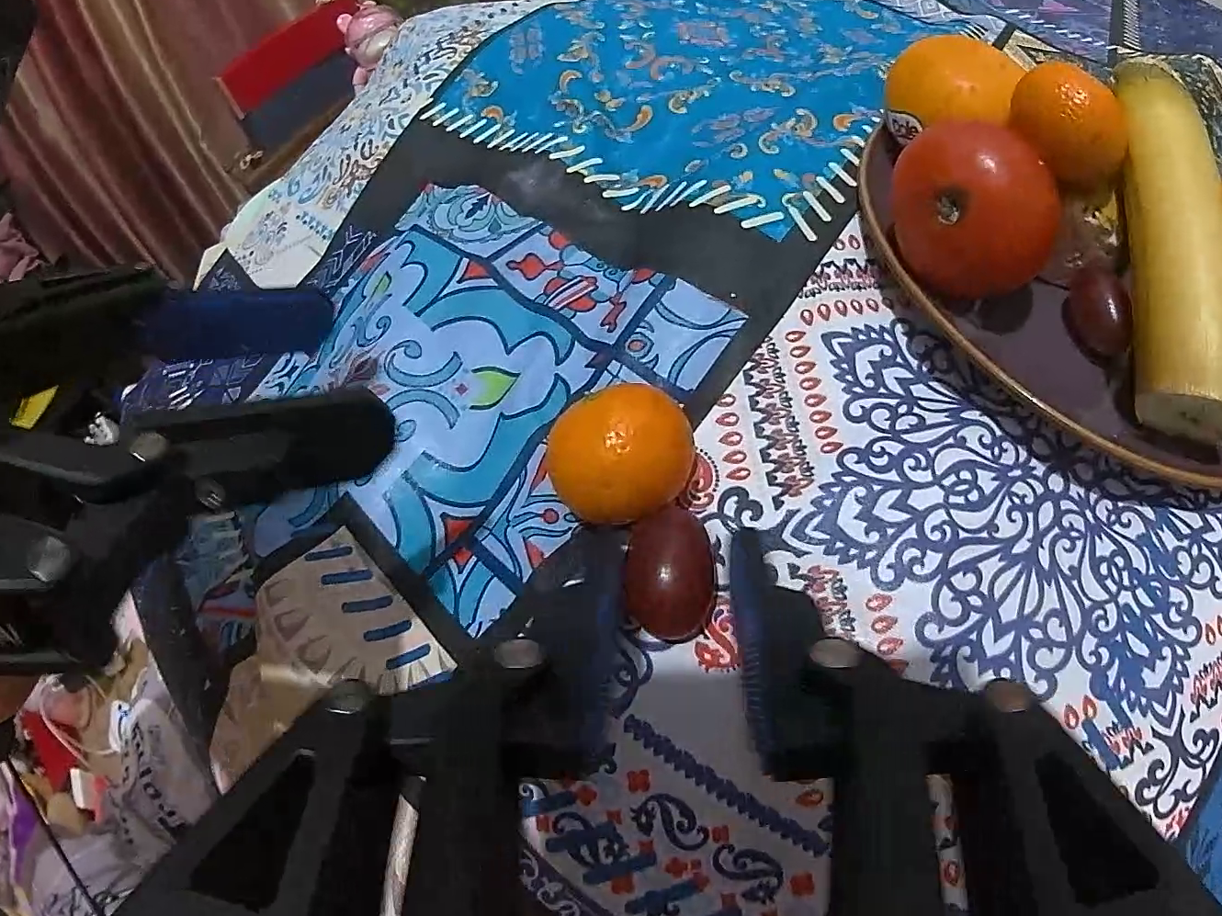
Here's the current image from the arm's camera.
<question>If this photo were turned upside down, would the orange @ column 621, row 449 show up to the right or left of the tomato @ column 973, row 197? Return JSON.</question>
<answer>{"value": "right"}</answer>
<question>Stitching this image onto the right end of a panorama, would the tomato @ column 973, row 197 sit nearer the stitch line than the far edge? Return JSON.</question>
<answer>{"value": "no"}</answer>
